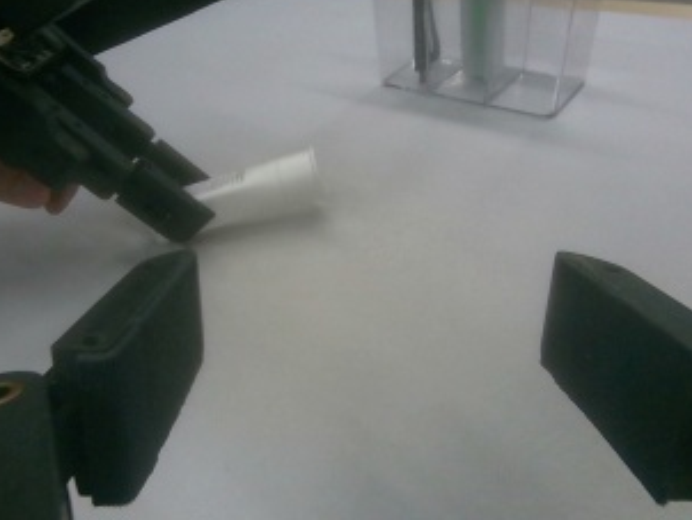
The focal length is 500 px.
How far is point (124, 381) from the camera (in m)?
0.065
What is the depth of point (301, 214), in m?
0.264
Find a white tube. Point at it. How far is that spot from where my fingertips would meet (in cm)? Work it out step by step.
Where the fingertips would meet: pixel (366, 274), depth ≈ 11.2 cm
White tube: pixel (266, 184), depth ≈ 24.0 cm
Forward = object depth - fingertip depth = 24.0 - 11.2 = 12.8 cm
Right of the fingertips ≈ -3.8 cm
Down from the fingertips ≈ -3.6 cm
Total distance = sqrt(forward^2 + right^2 + down^2) = sqrt(12.8^2 + (-3.8)^2 + (-3.6)^2) = 13.8 cm
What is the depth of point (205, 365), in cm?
19.9
